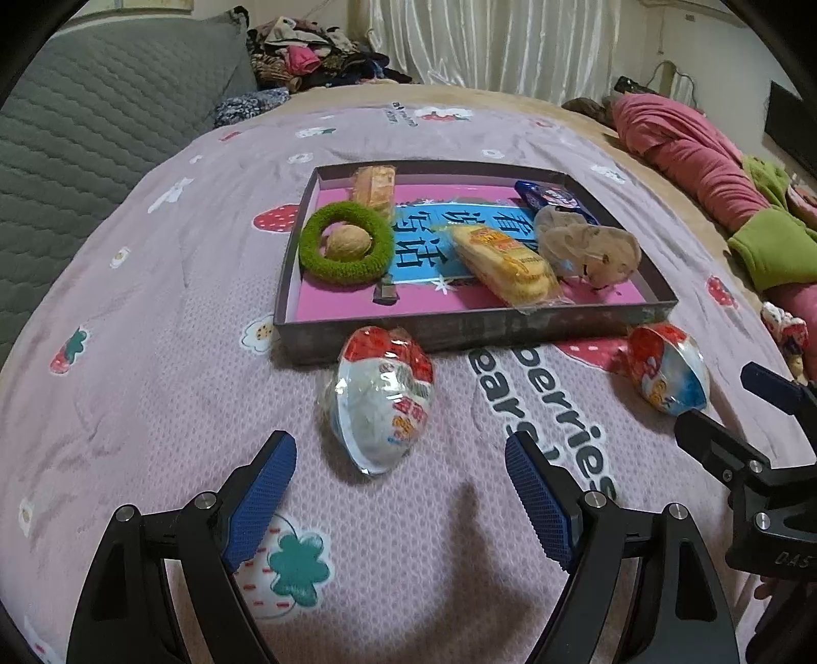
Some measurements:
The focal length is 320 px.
The horizontal direction the bed cover at (x=153, y=368) must move in the image to reach the shallow box at (x=460, y=332) is right.
Which way the bed cover at (x=153, y=368) moves to reach the red-topped wrapped egg, left or right in the image: right.
